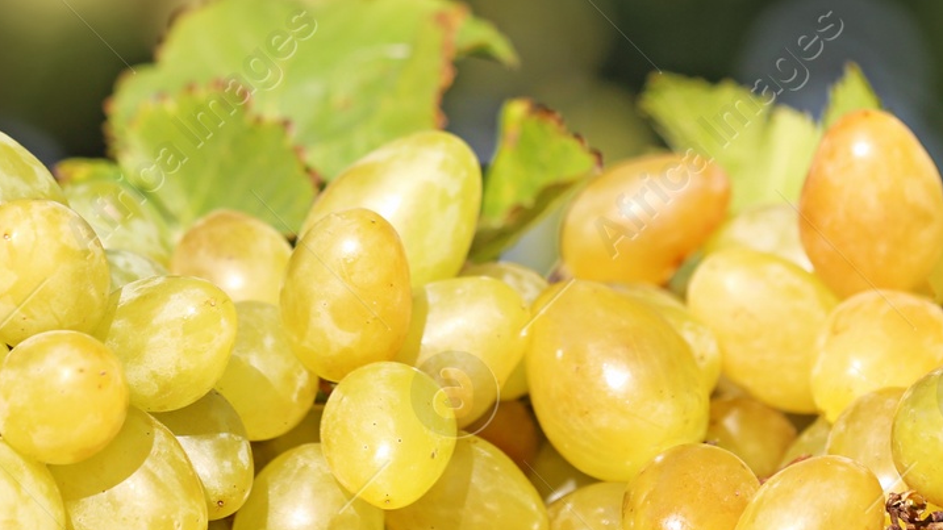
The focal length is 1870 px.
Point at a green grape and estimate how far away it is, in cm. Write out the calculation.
Position in the image: (612, 380)
Opposite edges: (550, 297), (662, 451)
Span in the image = √((662 − 550)² + (451 − 297)²) = 190 px
Physical span ≈ 2.1 cm
Distance = focal length × physical span ÷ span in the image = 1870 × 2.1 ÷ 190 = 20.7 cm
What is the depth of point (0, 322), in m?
0.192
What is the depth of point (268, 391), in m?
0.199
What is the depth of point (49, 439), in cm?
18.3
